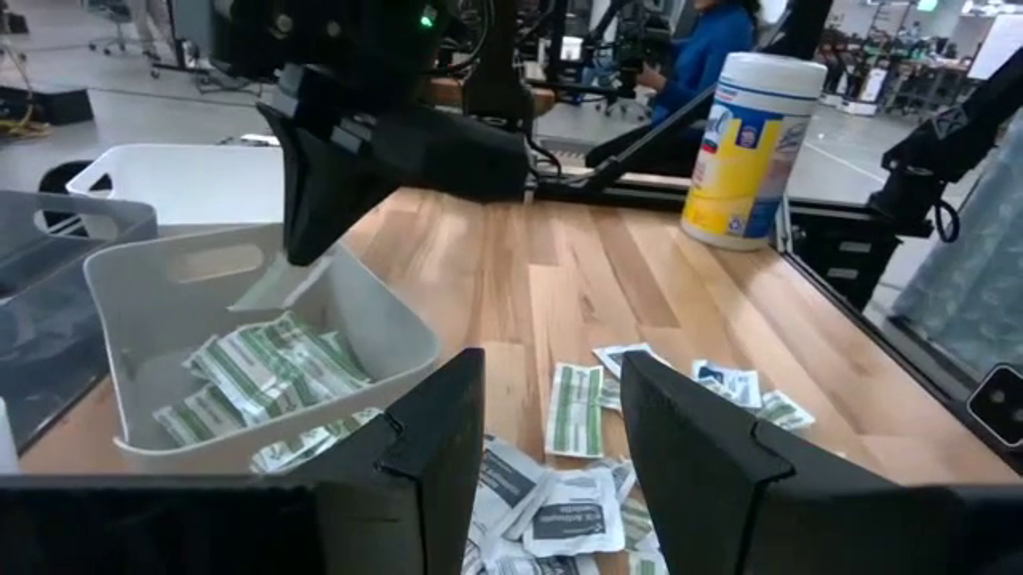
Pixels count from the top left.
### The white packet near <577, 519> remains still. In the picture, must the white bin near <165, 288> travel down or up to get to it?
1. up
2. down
2

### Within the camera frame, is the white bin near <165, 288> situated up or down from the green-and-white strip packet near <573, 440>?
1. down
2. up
2

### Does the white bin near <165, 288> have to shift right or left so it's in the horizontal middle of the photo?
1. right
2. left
1

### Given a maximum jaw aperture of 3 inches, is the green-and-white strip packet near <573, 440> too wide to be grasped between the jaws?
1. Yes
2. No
2

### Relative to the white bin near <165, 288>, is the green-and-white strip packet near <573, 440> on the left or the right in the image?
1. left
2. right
2

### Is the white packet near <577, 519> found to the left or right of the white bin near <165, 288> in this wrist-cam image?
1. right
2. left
1

